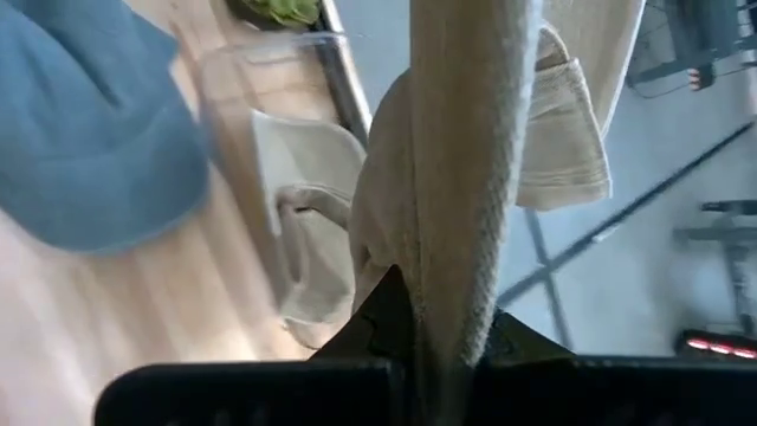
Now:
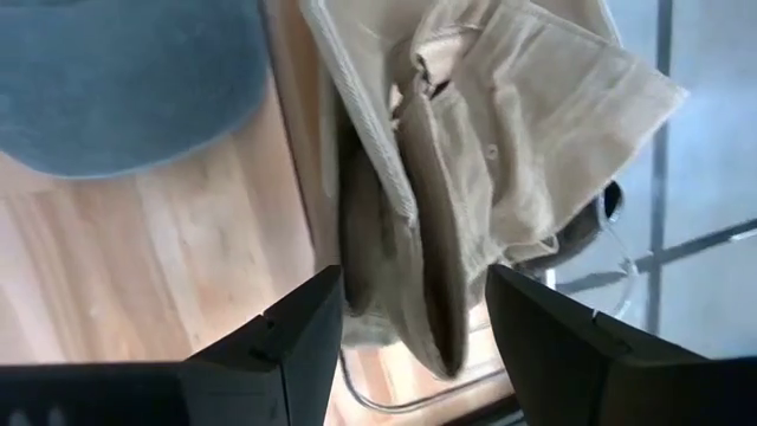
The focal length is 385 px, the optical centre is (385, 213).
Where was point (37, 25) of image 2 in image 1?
[83, 167]
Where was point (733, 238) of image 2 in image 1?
[596, 238]
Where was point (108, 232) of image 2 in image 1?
[116, 288]
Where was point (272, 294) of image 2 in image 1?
[232, 313]
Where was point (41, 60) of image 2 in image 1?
[85, 185]
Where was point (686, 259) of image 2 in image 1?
[569, 263]
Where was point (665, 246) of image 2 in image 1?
[550, 256]
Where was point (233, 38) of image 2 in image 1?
[188, 156]
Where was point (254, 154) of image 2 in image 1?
[208, 222]
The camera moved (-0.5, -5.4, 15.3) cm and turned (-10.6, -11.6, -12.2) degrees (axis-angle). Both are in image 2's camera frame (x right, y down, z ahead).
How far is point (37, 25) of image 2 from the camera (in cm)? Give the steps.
Match in image 1: (83, 167)
Lens distortion: small
With the camera's turn undone = (83, 167) rotated by (10.6, 11.6, 12.2) degrees = (203, 51)
Disparity in x = 203 - 37 = 166 px
Pixels from centre = 203 - 385 = -182 px
Depth = (focal length × move right - pixels from centre × move ahead) / disparity = (385 × (-0.5) - (-182) × 15.3) / 166 = (-192.5 - (-2784.6)) / 166 = 2592.1 / 166 = 15.6 cm
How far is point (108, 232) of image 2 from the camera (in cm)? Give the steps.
Match in image 1: (116, 288)
Lens distortion: small
With the camera's turn undone = (116, 288) rotated by (10.6, 11.6, 12.2) degrees = (218, 168)
Disparity in x = 218 - 108 = 110 px
Pixels from centre = 218 - 385 = -167 px
Depth = (focal length × move right - pixels from centre × move ahead) / disparity = (385 × (-0.5) - (-167) × 15.3) / 110 = (-192.5 - (-2555.1)) / 110 = 2362.6 / 110 = 21.5 cm
